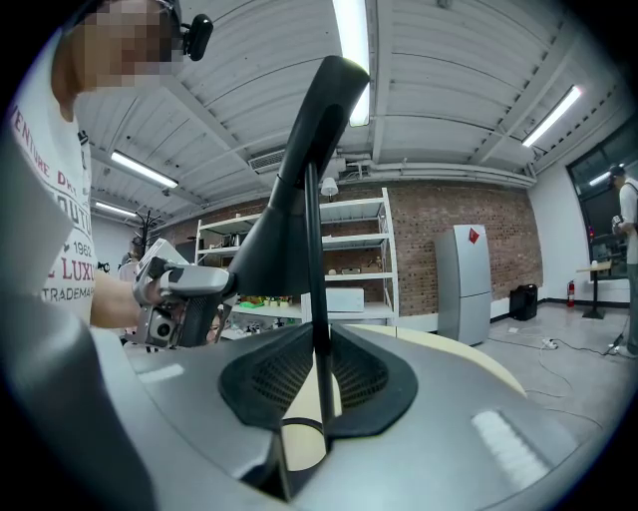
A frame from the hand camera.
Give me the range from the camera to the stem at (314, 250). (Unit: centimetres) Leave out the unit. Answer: 10.6
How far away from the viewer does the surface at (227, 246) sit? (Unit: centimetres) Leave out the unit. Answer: 205.8
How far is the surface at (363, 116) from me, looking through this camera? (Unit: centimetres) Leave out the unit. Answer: 111.3
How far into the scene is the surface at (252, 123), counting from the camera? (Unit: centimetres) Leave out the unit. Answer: 143.1
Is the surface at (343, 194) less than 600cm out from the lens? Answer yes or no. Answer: yes
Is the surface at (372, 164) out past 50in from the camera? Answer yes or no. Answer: yes
